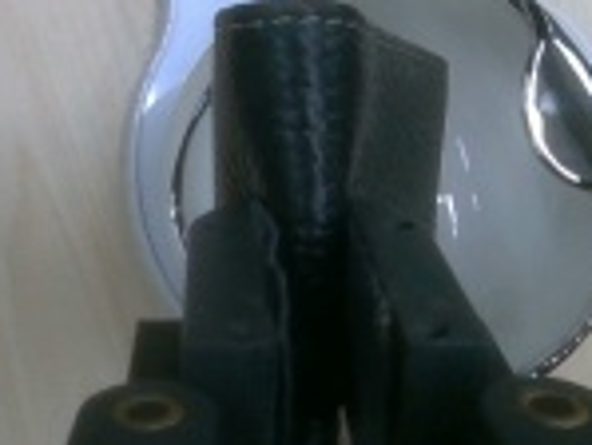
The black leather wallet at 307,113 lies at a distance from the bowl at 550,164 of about 13.7 cm.
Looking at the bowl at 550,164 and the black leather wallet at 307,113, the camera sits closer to the black leather wallet.
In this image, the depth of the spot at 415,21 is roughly 24.4 cm.
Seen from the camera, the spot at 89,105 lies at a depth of 29.9 cm.
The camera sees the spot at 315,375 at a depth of 9.7 cm.
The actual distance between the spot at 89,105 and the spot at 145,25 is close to 3.6 cm.
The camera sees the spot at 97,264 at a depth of 29.7 cm.
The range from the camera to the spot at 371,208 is 10.4 cm.
